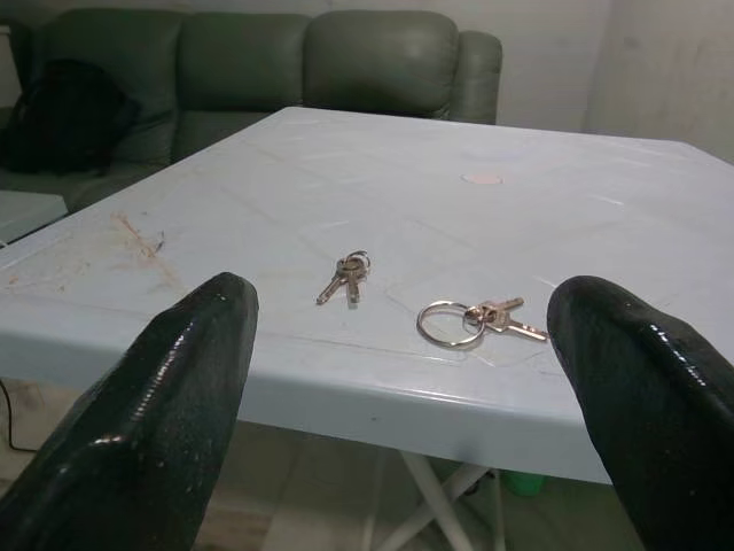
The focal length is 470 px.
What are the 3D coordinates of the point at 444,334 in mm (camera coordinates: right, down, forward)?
(46, 39, 278)

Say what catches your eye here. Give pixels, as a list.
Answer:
- big ring (465, 319)

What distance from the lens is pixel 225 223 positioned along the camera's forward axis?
16.52 inches

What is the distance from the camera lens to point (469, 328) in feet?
0.930

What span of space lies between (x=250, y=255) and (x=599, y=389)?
311 millimetres

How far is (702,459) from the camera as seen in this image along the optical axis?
0.060 m

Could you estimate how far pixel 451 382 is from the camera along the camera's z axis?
242 millimetres

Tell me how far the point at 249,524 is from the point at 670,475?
98.8 cm

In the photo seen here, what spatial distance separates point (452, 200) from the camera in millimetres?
495

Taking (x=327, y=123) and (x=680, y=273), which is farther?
(x=327, y=123)

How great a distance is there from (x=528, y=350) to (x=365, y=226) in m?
0.200

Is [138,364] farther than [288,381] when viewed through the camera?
No

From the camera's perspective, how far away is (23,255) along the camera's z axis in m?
0.352

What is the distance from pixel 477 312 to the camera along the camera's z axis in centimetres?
29.1

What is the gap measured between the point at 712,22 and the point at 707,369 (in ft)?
4.037

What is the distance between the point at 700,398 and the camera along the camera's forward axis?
61 millimetres

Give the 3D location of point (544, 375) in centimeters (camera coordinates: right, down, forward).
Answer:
(9.5, 5.7, 24.8)

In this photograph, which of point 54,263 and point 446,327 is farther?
point 54,263
